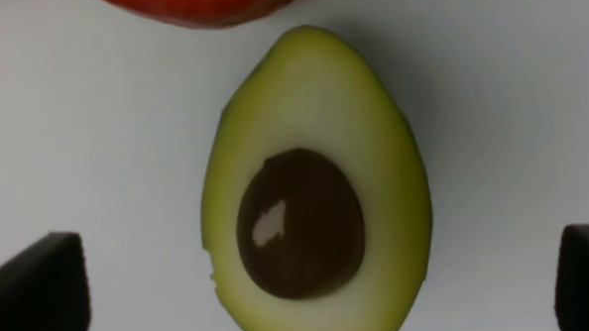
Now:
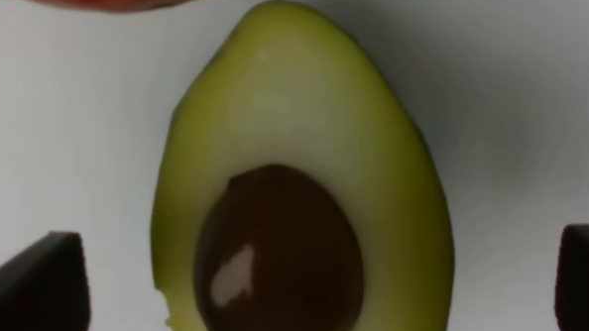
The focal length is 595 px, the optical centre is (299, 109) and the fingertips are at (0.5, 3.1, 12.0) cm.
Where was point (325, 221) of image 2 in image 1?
[335, 189]
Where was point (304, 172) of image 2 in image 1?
[322, 155]
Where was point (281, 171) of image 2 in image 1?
[304, 154]
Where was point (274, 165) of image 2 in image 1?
[299, 149]
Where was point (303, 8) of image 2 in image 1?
[325, 32]
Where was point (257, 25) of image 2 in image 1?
[289, 44]
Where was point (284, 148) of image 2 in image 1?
[307, 137]
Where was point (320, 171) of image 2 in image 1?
[334, 155]
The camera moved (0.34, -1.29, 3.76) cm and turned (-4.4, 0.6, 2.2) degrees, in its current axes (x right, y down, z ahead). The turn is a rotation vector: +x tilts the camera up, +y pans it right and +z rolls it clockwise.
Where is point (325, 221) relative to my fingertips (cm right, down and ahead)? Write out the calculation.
In image 1: (335, 189)
Lens distortion: small
With the camera's turn undone = (335, 189) rotated by (4.4, -0.6, -2.2) degrees = (331, 142)
Disparity in y = 142 - 221 = -79 px
Pixels from centre = 142 - 109 = 33 px
Depth = (focal length * move down - pixels from centre * move ahead) / disparity = (595 * (-1.29) - 33 * 3.76) / (-79) = (-767.55 - 124.08) / (-79) = -891.63 / (-79) = 11.3 cm
Right of the camera = (x - centre x) * depth / focal length = (325 - 299) * 11.3 / 595 = 0.5 cm
Down from the camera = (y - centre y) * depth / focal length = (221 - 109) * 11.3 / 595 = 2.1 cm
Offset = (right, down, depth) - fingertips = (0.5, 2.1, 11.3) - (0.5, 3.1, 12.0) = (0.0, -1.0, -0.7) cm
Between the fingers? maybe
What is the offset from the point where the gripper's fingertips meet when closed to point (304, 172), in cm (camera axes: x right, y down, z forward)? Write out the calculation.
In image 1: (322, 155)
Lens distortion: small
With the camera's turn undone = (322, 155) rotated by (4.4, -0.6, -2.2) degrees = (317, 108)
Disparity in y = 108 - 172 = -64 px
Pixels from centre = 108 - 109 = -1 px
Depth = (focal length * move down - pixels from centre * move ahead) / disparity = (595 * (-1.29) - (-1) * 3.76) / (-64) = (-767.55 - (-3.76)) / (-64) = -763.79 / (-64) = 11.9 cm
Right of the camera = (x - centre x) * depth / focal length = (304 - 299) * 11.9 / 595 = 0.1 cm
Down from the camera = (y - centre y) * depth / focal length = (172 - 109) * 11.9 / 595 = 1.3 cm
Offset = (right, down, depth) - fingertips = (0.1, 1.3, 11.9) - (0.5, 3.1, 12.0) = (-0.4, -1.8, -0.1) cm
Between the fingers? maybe
